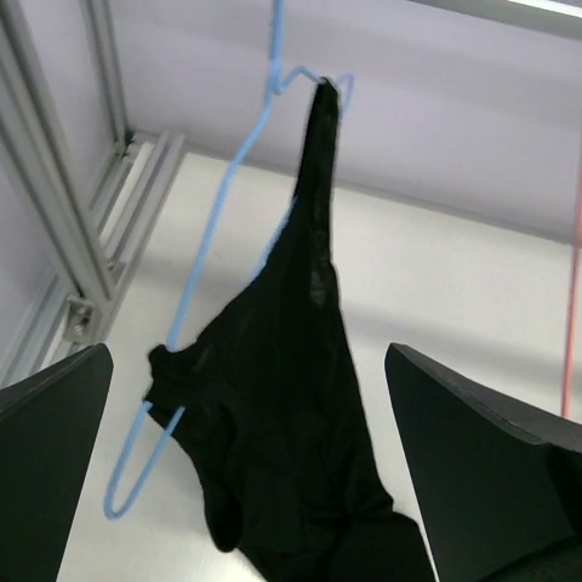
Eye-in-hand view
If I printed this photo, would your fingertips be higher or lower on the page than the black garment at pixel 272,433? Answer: higher
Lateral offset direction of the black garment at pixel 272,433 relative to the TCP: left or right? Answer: right
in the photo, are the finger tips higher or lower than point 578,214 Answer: lower
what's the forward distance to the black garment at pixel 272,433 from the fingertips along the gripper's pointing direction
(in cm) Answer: ~10.8cm
